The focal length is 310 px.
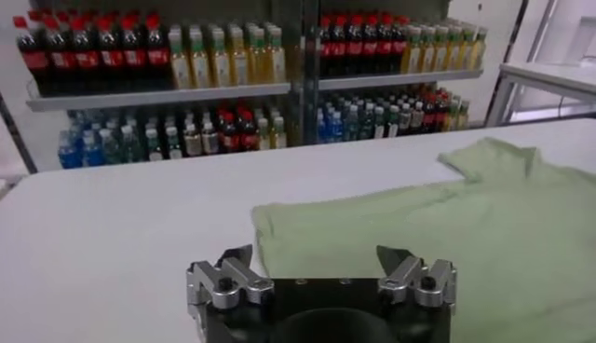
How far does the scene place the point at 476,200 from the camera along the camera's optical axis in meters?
0.439

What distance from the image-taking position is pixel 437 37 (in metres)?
1.347

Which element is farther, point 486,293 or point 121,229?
point 121,229

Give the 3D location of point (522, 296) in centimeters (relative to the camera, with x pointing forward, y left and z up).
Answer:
(29.9, -22.1, -11.8)

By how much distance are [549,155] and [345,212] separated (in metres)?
0.445

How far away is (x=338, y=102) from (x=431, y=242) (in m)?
1.182

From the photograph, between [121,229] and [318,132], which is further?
[318,132]

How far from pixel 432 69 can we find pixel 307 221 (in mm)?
1308

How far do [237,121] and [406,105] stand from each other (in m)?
0.794

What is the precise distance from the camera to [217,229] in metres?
0.377

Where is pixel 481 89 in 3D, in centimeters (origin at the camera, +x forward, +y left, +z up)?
(224.0, -135.0, 64.0)

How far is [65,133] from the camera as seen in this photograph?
1105 millimetres

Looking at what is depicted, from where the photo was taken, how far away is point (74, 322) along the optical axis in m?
0.270

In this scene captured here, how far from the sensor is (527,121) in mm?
2609

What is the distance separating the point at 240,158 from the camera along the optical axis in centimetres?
52.9

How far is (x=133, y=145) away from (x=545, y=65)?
1747 mm

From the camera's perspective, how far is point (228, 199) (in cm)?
42.9

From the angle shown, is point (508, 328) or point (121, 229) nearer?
point (508, 328)

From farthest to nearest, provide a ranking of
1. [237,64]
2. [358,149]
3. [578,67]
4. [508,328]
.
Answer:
[578,67] → [237,64] → [358,149] → [508,328]

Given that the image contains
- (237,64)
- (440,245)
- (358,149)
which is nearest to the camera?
(440,245)

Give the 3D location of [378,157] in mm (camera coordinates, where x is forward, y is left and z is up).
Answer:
(544, -142, 32)

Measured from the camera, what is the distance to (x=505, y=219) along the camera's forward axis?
403mm

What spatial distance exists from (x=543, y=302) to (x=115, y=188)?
0.536 m
